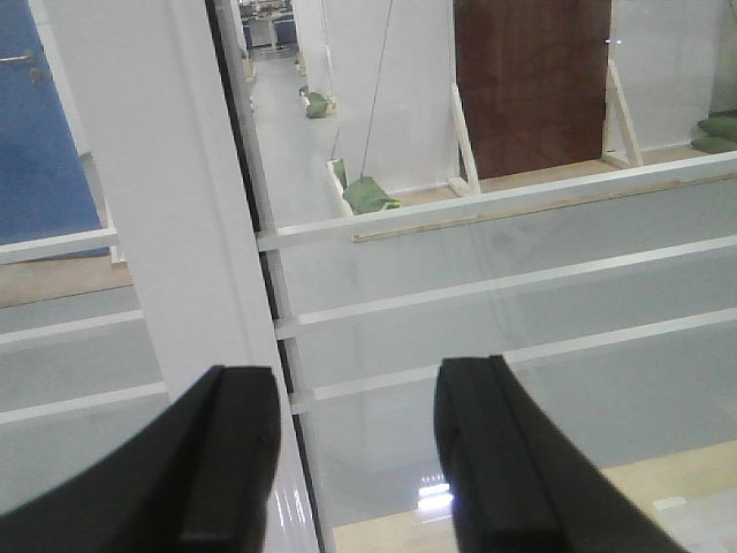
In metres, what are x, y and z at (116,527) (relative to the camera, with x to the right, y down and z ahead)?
(-0.027, 0.032, 0.067)

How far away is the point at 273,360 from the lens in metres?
0.384

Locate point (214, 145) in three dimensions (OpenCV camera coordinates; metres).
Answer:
(-0.080, -0.062, 0.333)

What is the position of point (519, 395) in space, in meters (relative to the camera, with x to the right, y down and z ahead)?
(0.030, 0.026, 0.101)

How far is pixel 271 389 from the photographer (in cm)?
10.5

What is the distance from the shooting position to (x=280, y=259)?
1.257 ft

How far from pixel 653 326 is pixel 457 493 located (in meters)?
0.400

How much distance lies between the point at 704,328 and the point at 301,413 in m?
0.313

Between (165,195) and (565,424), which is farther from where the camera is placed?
(565,424)

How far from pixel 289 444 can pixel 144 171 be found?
220mm

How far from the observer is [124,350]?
0.425 m

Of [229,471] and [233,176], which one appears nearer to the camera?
[229,471]

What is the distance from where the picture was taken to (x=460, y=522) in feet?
0.291

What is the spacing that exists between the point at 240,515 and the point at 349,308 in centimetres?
35.8

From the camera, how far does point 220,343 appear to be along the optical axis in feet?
1.224

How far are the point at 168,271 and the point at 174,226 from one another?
3.0 centimetres

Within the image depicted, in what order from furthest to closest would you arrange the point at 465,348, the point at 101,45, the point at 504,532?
the point at 465,348 → the point at 101,45 → the point at 504,532

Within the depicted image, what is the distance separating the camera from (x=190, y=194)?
1.115 ft

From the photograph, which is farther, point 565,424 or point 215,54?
point 565,424

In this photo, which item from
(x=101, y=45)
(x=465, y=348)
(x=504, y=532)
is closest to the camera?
(x=504, y=532)

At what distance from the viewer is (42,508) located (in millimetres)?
72

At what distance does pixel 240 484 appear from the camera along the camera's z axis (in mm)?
83

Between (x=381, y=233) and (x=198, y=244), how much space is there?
12.7 centimetres
